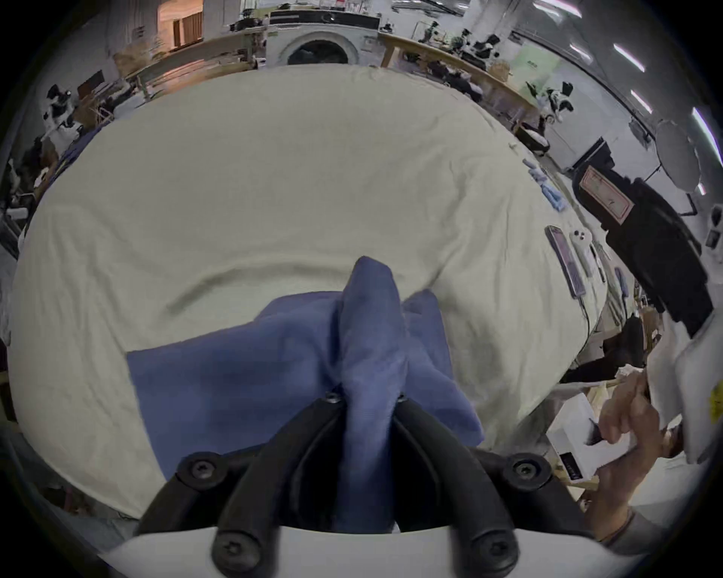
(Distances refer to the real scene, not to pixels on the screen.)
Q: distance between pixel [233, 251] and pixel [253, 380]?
12.5cm

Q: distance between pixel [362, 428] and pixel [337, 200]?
21.8cm

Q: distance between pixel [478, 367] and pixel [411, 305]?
10.1cm

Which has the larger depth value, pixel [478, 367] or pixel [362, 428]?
Pixel [478, 367]

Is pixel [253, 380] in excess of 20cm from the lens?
No

